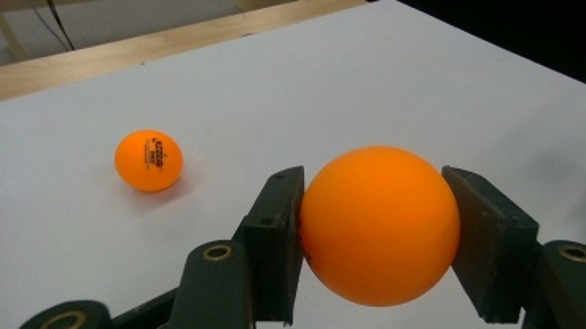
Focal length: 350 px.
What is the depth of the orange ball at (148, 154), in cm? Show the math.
Actual span ≈ 3.8 cm
Edges: (148, 131), (148, 191)
Span in the image = 191 - 131 = 60 px
Distance from the camera = focal length · actual span / span in the image = 350 · 3.8 / 60 = 22.2 cm
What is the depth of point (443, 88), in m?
0.377
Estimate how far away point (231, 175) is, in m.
0.254
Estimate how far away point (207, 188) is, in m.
0.244
